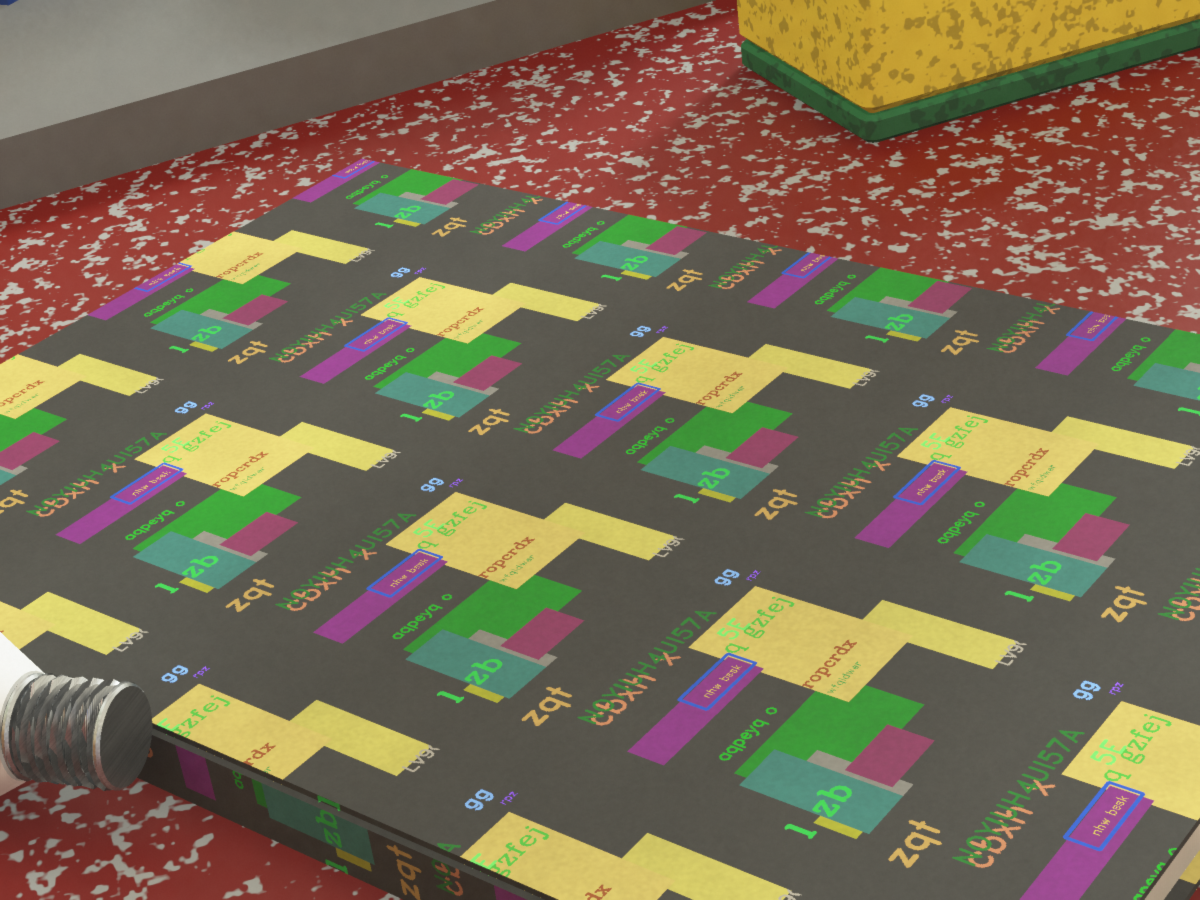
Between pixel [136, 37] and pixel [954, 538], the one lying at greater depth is pixel [136, 37].
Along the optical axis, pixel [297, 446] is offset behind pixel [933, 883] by 10.1 centimeters.
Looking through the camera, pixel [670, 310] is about 37.1 centimeters away.
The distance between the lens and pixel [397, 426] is 34.8 centimeters.
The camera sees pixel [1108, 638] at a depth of 28.0 centimeters.
